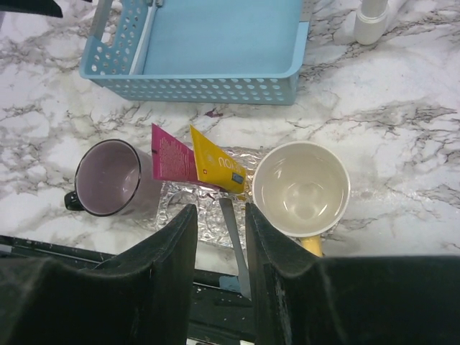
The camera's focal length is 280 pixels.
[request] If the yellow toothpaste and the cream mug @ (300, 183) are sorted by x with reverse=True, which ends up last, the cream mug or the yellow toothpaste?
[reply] The yellow toothpaste
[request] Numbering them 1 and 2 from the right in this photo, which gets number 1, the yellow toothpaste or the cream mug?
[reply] The cream mug
